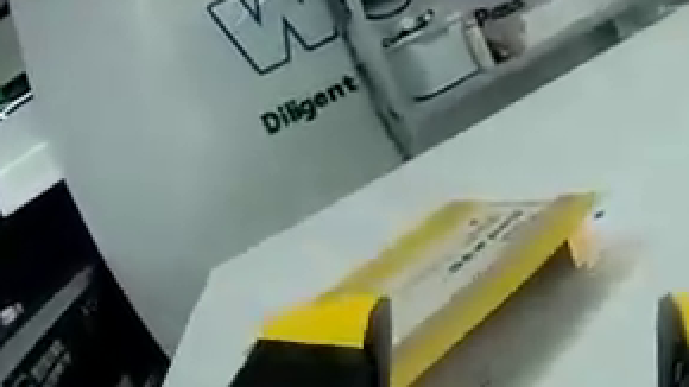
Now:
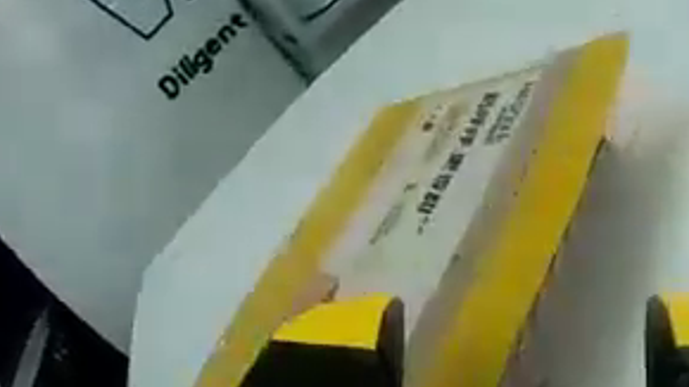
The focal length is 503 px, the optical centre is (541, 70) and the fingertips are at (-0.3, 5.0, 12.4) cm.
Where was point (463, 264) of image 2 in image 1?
[447, 311]
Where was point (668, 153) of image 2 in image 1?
[612, 278]
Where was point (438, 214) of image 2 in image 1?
[456, 275]
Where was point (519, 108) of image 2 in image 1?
[525, 225]
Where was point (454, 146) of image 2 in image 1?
[483, 238]
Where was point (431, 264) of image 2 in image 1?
[433, 303]
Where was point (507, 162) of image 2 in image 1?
[501, 257]
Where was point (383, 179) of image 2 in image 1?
[432, 250]
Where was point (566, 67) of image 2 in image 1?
[561, 207]
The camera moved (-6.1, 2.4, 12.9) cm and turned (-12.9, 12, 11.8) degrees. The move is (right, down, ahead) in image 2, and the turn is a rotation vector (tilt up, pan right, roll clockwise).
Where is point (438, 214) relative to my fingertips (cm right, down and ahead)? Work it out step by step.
Same point in image 1: (456, 275)
Lens distortion: large, but it has little effect on this depth
Without the rotation = (456, 275) rotated by (12.9, -12, -11.8) degrees = (385, 182)
Shift in x = 385 - 438 = -53 px
Pixels from centre = 385 - 541 = -156 px
Depth = (focal length × move right - pixels from centre × move ahead) / shift = (503 × (-6.1) - (-156) × 12.9) / (-53) = (-3068.3 - (-2012.4)) / (-53) = -1055.9 / (-53) = 19.9 cm
Right of the camera ≈ -4.3 cm
Down from the camera ≈ 6.0 cm
From the fingertips = (right, down, depth) - fingertips = (-4.3, 6.0, 19.9) - (-0.3, 5.0, 12.4) = (-4.0, 1.0, 7.5) cm
Would closing now pinch that exact spot? no
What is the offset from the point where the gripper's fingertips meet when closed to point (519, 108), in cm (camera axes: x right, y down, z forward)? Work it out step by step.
Same point in image 1: (525, 225)
Lens distortion: small
Without the rotation = (525, 225) rotated by (12.9, -12, -11.8) degrees = (441, 120)
Shift in x = 441 - 519 = -78 px
Pixels from centre = 441 - 541 = -100 px
Depth = (focal length × move right - pixels from centre × move ahead) / shift = (503 × (-6.1) - (-100) × 12.9) / (-78) = (-3068.3 - (-1290)) / (-78) = -1778.3 / (-78) = 22.8 cm
Right of the camera = (x - centre x) × depth / focal length = (519 - 541) × 22.8 / 503 = -1.0 cm
Down from the camera = (y - centre y) × depth / focal length = (108 - 70) × 22.8 / 503 = 1.7 cm
From the fingertips = (right, down, depth) - fingertips = (-1.0, 1.7, 22.8) - (-0.3, 5.0, 12.4) = (-0.7, -3.3, 10.4) cm
Would closing now pinch that exact spot? no
